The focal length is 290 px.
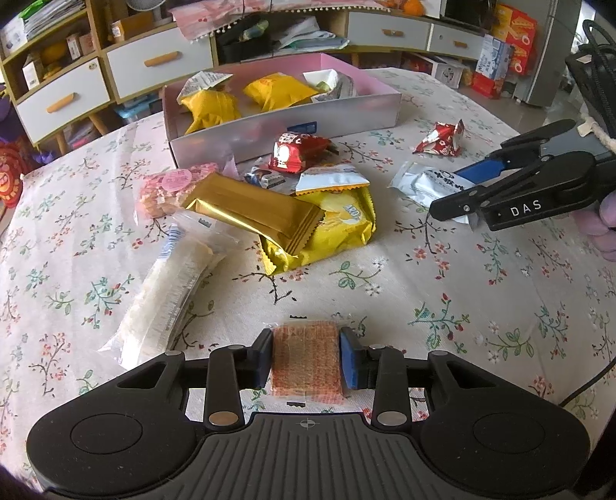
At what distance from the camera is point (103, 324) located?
168 mm

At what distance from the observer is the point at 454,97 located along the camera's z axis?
0.40 m

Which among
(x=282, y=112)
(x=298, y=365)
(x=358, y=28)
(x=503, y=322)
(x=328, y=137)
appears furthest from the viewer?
(x=358, y=28)

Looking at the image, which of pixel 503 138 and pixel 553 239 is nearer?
pixel 553 239

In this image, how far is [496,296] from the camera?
0.18 m

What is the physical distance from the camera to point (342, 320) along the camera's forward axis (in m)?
0.17

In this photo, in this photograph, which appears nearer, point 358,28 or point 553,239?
point 553,239

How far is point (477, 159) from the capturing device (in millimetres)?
280

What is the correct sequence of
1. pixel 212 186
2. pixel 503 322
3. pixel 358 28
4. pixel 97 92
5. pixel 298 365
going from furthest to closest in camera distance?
pixel 358 28
pixel 97 92
pixel 212 186
pixel 503 322
pixel 298 365

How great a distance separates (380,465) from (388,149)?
289 millimetres

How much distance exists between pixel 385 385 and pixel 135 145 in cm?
37.8

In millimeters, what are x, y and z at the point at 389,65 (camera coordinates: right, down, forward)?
(443, -1101, 1257)

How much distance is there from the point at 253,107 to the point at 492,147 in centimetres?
32.3

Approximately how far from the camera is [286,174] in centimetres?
22.6

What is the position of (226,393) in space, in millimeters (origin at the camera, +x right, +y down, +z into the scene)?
(-22, 35, 71)

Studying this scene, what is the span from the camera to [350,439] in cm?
5.3

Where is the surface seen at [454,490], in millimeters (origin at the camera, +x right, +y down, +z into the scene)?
(26, 41, 35)

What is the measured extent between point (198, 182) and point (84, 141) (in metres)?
1.03

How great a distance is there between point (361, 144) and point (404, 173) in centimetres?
6.7

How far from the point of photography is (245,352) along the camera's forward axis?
10.3 cm

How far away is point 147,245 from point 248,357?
159 mm

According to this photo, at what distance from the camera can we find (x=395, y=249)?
197 mm

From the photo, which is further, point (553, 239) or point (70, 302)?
point (553, 239)
